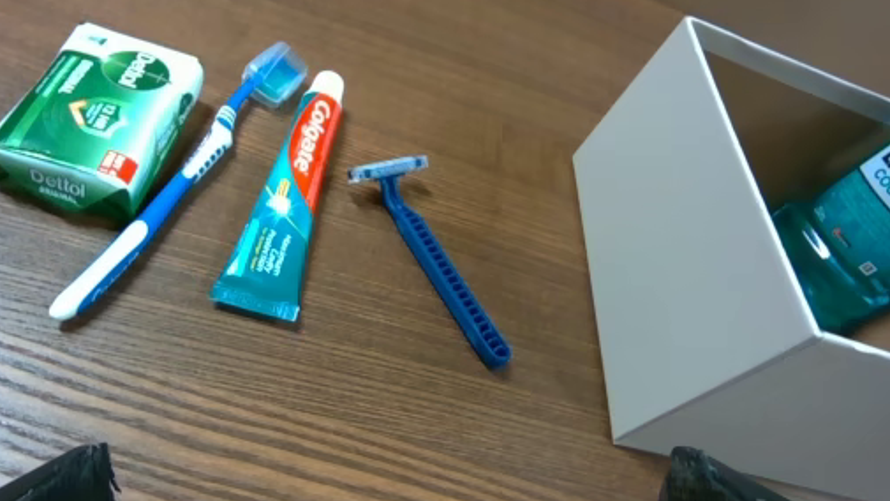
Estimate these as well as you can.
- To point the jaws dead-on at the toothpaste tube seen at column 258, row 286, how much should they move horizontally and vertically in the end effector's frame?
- The in-plane displacement from the gripper axis to the toothpaste tube seen at column 258, row 286 amounts to 5.2 centimetres to the left and 3.3 centimetres down.
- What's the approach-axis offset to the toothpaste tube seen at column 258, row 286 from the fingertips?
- 13.0 centimetres or so.
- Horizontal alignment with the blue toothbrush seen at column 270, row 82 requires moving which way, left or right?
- The answer is left.
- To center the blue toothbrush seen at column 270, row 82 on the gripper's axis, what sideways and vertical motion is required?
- The in-plane displacement from the gripper axis to the blue toothbrush seen at column 270, row 82 amounts to 6.2 centimetres to the left and 3.0 centimetres up.
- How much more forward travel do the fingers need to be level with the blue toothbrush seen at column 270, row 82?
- Estimated 23.6 centimetres.
